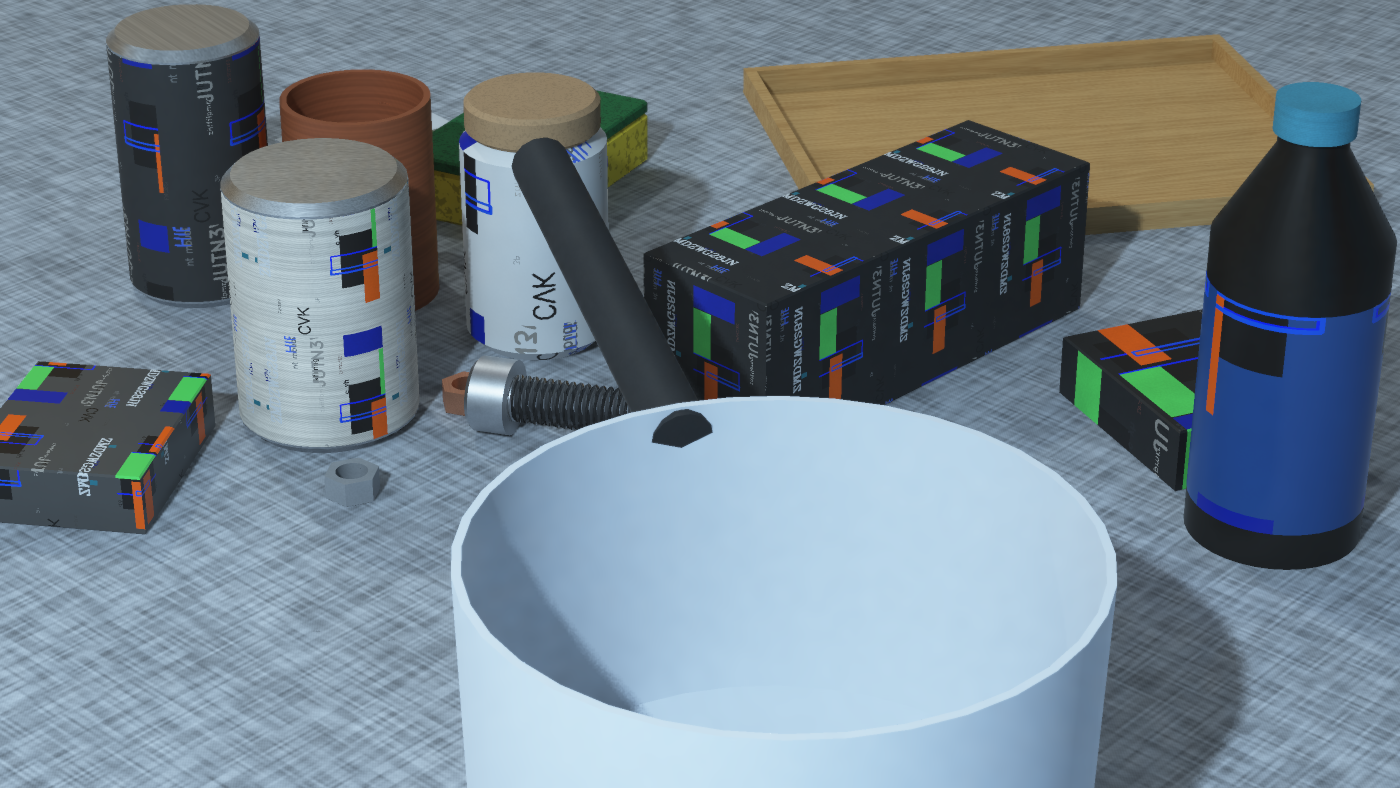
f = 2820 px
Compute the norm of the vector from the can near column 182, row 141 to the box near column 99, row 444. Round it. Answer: about 18 centimetres
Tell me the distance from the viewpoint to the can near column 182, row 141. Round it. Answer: about 122 centimetres
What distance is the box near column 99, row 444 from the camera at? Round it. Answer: about 109 centimetres
